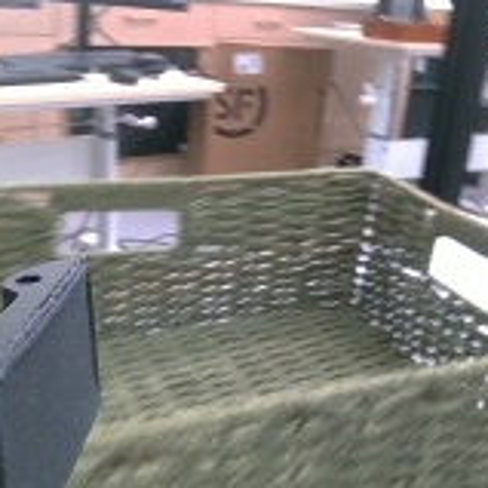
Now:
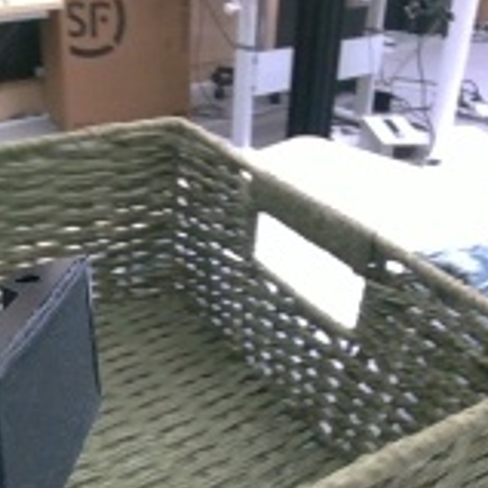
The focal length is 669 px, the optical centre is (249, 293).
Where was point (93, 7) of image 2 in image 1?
[239, 94]
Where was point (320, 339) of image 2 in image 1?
[482, 331]
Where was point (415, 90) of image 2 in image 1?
out of view
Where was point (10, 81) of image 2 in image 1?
[156, 154]
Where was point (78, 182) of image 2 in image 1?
[297, 208]
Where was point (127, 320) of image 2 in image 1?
[313, 322]
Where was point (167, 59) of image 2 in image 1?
[300, 144]
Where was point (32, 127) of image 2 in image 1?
hidden
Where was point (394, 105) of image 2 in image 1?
out of view
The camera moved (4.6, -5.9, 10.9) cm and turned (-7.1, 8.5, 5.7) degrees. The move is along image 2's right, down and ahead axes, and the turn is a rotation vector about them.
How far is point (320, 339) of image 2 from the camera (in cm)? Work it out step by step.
Match in image 1: (482, 331)
Lens distortion: small
With the camera's turn undone = (482, 331) rotated by (7.1, -8.5, -5.7) degrees = (374, 230)
Disparity in y = 230 − 339 = -109 px
Pixels from centre = 230 − 293 = -63 px
Depth = (focal length × move down − pixels from centre × move ahead) / disparity = (669 × (-5.9) − (-63) × 10.9) / (-109) = (-3947.1 − (-686.7)) / (-109) = -3260.4 / (-109) = 29.9 cm
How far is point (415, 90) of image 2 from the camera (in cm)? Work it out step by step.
Match in image 1: out of view, so can't triangulate
Depth ≈ 306.5 cm
